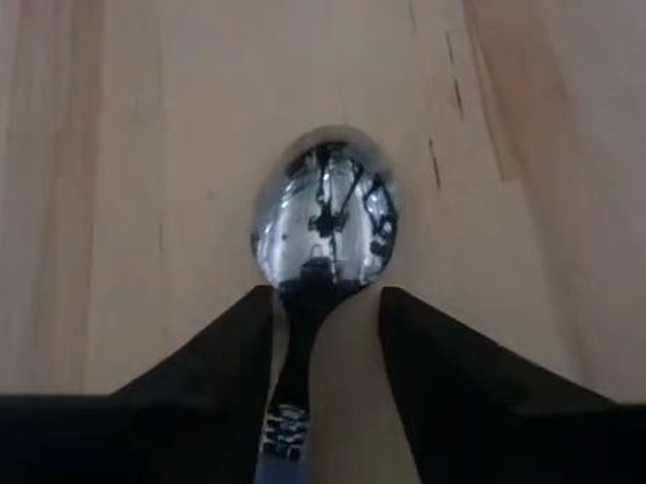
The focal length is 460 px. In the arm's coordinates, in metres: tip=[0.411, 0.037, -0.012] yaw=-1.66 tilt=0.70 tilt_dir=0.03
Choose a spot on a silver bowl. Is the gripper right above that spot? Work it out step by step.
Silver bowl: pixel (325, 229)
Going straight down, the gripper lands at: (335, 312)
Offset right in the picture ≈ -0.001 m
Offset up in the picture ≈ 0.014 m
Picture right, in the arm's axes = (cos(yaw), sin(yaw)) = (cos(-1.66), sin(-1.66)) = (-0.089, -0.996)
Picture up, in the arm's axes = (-sin(yaw), cos(yaw)) = (0.996, -0.089)
Move = offset right × picture right + offset up × picture up = -0.001 × (-0.089, -0.996) + 0.014 × (0.996, -0.089) = (0.014, 0.000) m
New position = tip + move = (0.411, 0.037) + (0.014, 0.000) = (0.425, 0.037) m
Length of the move = √(0.014² + 0.000²) = 0.014 m
Lined up (within 0.02 m)? 0.014 < 0.02, so yes
